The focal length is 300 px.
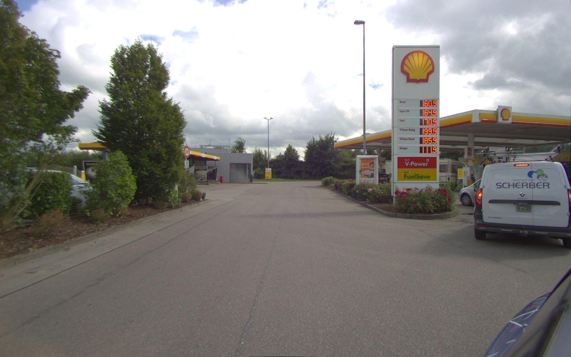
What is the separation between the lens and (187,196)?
13.0m

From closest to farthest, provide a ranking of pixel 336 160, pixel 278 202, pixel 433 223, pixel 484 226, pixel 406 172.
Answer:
pixel 484 226 < pixel 433 223 < pixel 406 172 < pixel 278 202 < pixel 336 160

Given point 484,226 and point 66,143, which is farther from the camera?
point 484,226

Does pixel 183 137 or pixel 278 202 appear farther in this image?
pixel 278 202

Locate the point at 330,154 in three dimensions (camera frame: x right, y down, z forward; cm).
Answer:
(1037, -420, 6258)

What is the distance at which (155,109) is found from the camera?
9873 mm

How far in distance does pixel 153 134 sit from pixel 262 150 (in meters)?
55.2

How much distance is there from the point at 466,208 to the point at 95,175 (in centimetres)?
1426

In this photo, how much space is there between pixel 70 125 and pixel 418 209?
1377 cm

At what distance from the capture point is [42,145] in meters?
6.40

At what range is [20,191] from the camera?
570 centimetres

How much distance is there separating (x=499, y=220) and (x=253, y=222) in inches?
240

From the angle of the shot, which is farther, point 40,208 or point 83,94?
point 83,94

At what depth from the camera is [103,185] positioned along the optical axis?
792 centimetres

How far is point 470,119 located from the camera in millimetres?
20696

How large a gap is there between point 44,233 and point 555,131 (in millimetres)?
36823

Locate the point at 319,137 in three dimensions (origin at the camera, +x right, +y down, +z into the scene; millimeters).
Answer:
(8379, -7882, 64758)

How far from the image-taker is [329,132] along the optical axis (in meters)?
64.1

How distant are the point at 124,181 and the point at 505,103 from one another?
78.7ft

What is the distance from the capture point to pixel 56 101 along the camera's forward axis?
956 centimetres

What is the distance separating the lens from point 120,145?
9744mm

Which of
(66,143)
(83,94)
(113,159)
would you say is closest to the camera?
(66,143)

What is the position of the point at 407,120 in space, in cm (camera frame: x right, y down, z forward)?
(563, -237, 1324)
